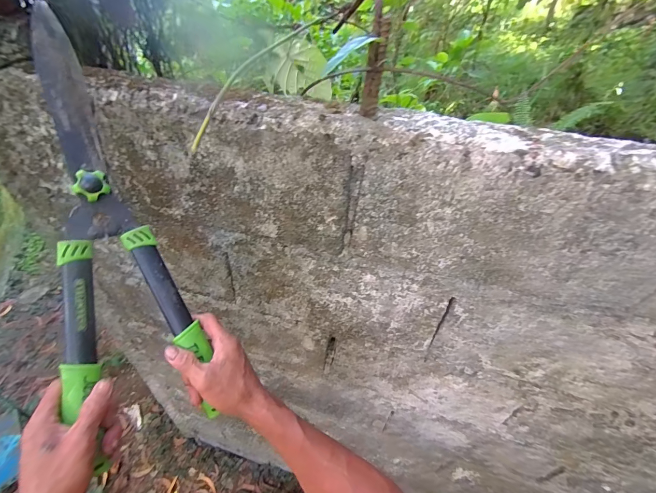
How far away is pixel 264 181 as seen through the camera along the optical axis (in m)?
0.464

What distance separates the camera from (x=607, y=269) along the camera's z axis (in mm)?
436

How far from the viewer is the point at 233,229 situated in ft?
1.791

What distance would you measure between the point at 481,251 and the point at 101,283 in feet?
2.811

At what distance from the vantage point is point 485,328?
556 millimetres

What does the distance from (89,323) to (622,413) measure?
878 millimetres

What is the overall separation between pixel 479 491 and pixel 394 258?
95.4cm

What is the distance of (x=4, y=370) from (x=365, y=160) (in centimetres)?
250.7

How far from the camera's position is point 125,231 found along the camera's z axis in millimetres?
395

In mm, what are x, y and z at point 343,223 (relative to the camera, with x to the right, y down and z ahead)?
(24, -35, 493)

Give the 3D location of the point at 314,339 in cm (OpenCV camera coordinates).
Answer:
(-2.9, 20.4, 69.0)

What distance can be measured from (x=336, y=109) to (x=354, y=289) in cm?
29.6

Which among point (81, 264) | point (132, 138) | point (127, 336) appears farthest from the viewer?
point (127, 336)

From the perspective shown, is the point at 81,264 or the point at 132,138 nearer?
the point at 81,264

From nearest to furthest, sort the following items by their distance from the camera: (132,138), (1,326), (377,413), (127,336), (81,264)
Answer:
(81,264), (132,138), (377,413), (127,336), (1,326)

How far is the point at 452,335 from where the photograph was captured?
0.590m

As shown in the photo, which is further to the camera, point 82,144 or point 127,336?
point 127,336

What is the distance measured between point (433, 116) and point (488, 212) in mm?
143

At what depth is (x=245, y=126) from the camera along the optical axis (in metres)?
0.418

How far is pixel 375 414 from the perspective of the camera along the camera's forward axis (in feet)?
2.722

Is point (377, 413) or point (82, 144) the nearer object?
point (82, 144)

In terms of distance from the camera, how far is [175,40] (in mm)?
920

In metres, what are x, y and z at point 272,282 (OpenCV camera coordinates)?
(-0.108, 0.069, 0.607)
